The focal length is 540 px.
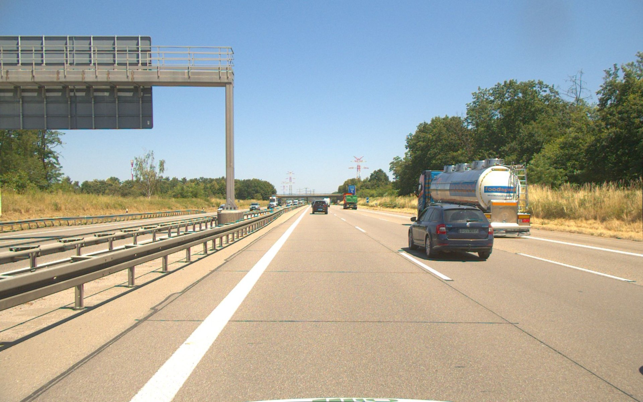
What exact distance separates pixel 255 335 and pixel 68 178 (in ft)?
269

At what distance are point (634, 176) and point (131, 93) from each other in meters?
38.9

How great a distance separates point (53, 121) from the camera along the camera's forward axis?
27706 mm

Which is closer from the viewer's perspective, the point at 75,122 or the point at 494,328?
the point at 494,328

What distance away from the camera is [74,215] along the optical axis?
54754mm

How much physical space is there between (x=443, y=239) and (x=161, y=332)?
911cm

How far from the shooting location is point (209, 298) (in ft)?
27.9

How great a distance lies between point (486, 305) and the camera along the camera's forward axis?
822 centimetres

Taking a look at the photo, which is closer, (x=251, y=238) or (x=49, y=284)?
(x=49, y=284)

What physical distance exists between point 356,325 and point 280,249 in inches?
428

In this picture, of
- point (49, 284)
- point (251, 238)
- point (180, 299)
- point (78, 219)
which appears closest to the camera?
point (49, 284)

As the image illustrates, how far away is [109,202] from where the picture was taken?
221 feet

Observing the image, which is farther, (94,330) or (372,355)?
(94,330)

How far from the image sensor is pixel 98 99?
2780 centimetres

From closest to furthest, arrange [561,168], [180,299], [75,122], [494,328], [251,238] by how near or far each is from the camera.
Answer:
[494,328], [180,299], [251,238], [75,122], [561,168]

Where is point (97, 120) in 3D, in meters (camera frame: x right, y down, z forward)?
(-11.77, -3.81, 27.82)

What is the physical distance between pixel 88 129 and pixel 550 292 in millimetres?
24957

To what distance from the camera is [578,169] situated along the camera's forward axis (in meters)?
53.4

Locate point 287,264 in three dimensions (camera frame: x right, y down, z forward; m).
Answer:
(-0.96, 1.57, 13.24)

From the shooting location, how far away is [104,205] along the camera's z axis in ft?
213

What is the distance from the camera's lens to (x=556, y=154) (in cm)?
6197

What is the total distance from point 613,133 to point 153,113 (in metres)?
35.0

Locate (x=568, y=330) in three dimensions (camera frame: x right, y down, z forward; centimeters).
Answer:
(297, 155, 663)
